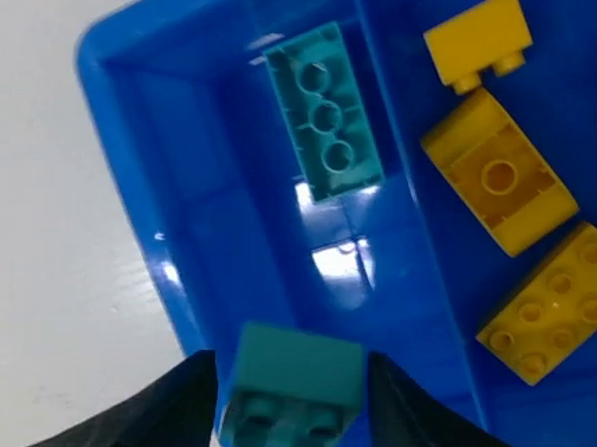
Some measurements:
In image coordinates where y increases downward, which object has the smaller y value: the cyan-on-green lego at (296, 382) or the yellow brick at (488, 35)?
Answer: The yellow brick
A sideways reach starts at the yellow brick at (488, 35) and ends at the cyan-and-green lego at (313, 74). Which image direction is that, left or right?
Answer: Left
Suppose the lens is sharp at the distance of the cyan-and-green lego at (313, 74). Is the cyan-on-green lego at (296, 382) blurry from being in front of the focus or behind the focus?
Answer: In front of the focus
If the cyan-and-green lego at (313, 74) tows the yellow brick at (488, 35) behind it, which way is the pair heading in the image, right or left?
Answer: Left
With two side-by-side cameras at this spot, which would have the smaller pixel offset between views: the cyan-and-green lego at (313, 74) or the cyan-on-green lego at (296, 382)?
Answer: The cyan-and-green lego
